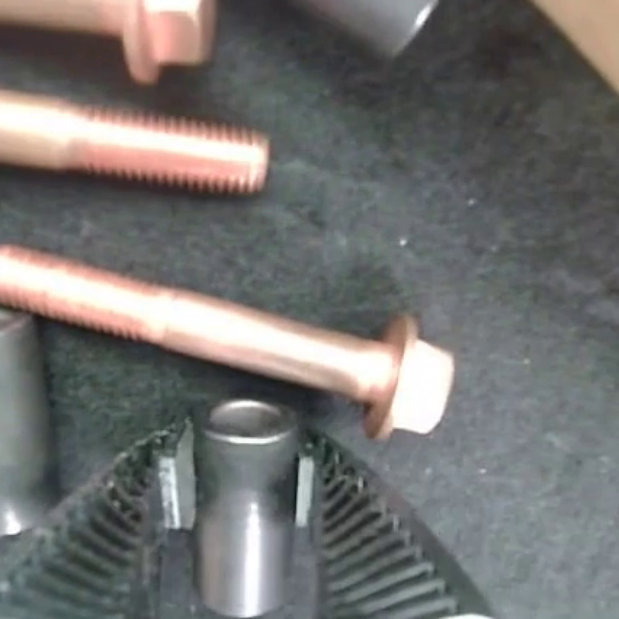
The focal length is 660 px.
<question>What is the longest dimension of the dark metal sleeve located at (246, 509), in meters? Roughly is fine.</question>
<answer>0.04 meters</answer>
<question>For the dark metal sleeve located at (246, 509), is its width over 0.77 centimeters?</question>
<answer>Yes</answer>
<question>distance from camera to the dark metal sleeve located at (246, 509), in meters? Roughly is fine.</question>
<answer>0.12 meters</answer>
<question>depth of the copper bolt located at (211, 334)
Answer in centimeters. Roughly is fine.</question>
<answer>13 centimeters</answer>
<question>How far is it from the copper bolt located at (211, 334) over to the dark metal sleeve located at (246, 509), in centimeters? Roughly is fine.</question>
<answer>3 centimeters</answer>
